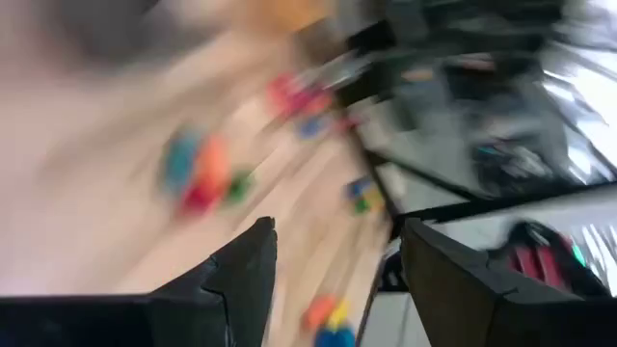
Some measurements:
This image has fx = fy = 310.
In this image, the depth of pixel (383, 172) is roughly 77.4 cm.
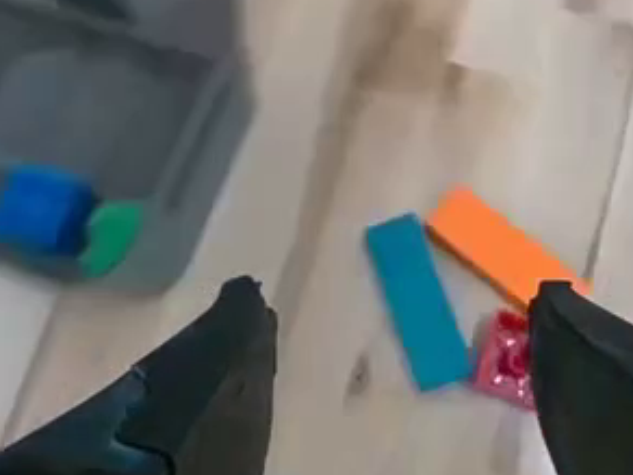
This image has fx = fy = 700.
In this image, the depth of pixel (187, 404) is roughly 6.9 cm.
